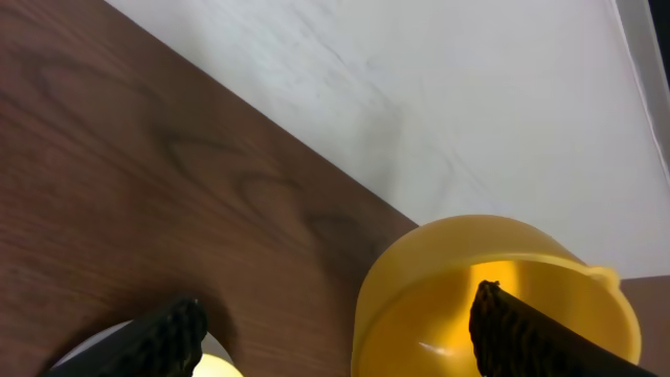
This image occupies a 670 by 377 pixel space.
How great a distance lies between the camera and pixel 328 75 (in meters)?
0.374

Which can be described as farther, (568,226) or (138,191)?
(568,226)

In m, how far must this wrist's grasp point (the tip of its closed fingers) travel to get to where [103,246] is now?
0.265

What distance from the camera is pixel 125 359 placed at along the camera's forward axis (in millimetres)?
66

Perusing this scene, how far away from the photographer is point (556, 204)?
20.71 inches

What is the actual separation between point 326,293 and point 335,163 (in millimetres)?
188

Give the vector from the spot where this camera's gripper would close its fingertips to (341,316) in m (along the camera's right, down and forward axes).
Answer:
(0.005, 0.133, 0.353)

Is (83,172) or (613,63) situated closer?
(83,172)

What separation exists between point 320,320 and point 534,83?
362 mm

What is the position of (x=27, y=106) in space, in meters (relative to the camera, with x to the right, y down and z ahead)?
(-0.245, -0.066, 0.265)

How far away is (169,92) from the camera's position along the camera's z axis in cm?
35.5

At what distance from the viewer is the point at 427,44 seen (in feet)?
1.078

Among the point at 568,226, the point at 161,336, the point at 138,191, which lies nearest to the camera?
the point at 161,336

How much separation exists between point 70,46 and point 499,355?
38.9cm

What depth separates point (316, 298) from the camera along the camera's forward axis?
42.5 cm

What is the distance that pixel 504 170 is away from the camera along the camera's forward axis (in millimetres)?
473

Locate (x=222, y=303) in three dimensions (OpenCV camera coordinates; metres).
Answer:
(-0.115, 0.112, 0.336)

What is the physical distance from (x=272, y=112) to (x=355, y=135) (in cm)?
11.1

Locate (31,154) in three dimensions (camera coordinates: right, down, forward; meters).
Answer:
(-0.236, -0.028, 0.259)

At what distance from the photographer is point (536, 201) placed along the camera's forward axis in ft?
1.727

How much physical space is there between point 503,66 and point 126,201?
0.379m

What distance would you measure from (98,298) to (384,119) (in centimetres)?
33.9

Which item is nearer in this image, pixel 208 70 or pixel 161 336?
pixel 161 336

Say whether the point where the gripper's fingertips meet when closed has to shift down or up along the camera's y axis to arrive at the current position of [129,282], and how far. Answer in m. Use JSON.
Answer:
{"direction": "down", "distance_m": 0.044}

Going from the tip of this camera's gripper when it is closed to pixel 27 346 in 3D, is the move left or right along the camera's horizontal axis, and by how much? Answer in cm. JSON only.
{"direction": "left", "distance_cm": 21.2}

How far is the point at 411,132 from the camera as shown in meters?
0.433

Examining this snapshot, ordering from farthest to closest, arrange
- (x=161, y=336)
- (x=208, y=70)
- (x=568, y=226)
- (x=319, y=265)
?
(x=568, y=226) → (x=319, y=265) → (x=208, y=70) → (x=161, y=336)
